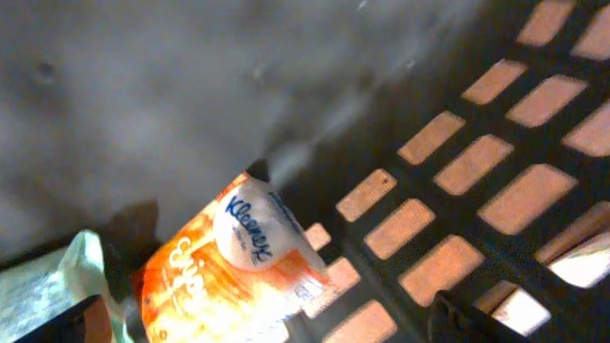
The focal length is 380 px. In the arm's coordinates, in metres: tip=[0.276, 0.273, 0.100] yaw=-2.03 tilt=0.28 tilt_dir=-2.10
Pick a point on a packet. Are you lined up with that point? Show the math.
Packet: pixel (231, 277)
Where the gripper would land: (219, 177)
Gap right in the image ≈ -0.002 m
Gap up in the image ≈ -0.025 m
Image right, in the arm's axes = (cos(yaw), sin(yaw)) = (cos(-2.03), sin(-2.03)) = (-0.443, -0.896)
Image up, in the arm's axes = (-sin(yaw), cos(yaw)) = (0.896, -0.443)
Move = gap right · image right + gap up · image up = -0.002 · (-0.443, -0.896) + (-0.025) · (0.896, -0.443) = (-0.022, 0.013) m
New position = tip + move = (0.276, 0.273) + (-0.022, 0.013) = (0.254, 0.286) m
Distance to move = √((-0.022)² + 0.013²) = 0.026 m
Lined up (within 0.02 m)? 0.026 ≥ 0.02, so no
